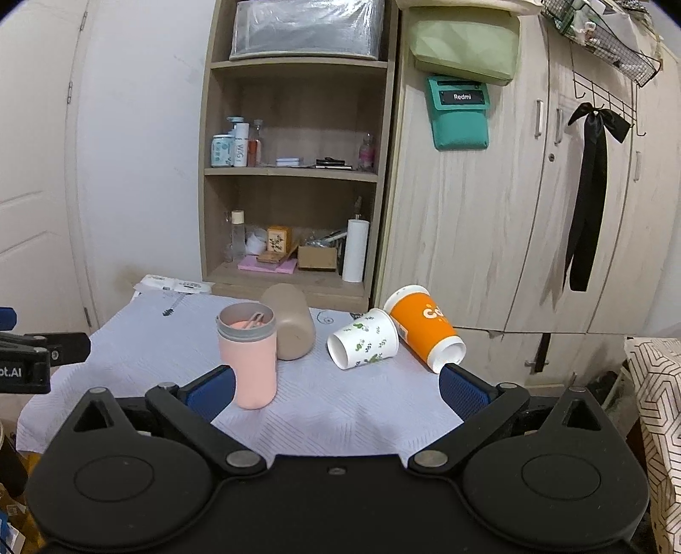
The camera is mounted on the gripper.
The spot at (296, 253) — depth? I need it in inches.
Looks like 41.8 in.

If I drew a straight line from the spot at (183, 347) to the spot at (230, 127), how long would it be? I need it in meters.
0.746 m

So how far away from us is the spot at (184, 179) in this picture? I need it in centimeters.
112.2 cm or so.

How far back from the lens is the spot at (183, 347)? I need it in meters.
I'd estimate 0.444 m.

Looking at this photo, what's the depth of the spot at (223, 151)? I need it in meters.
Estimated at 0.765 m.

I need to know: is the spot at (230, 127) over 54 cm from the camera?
yes

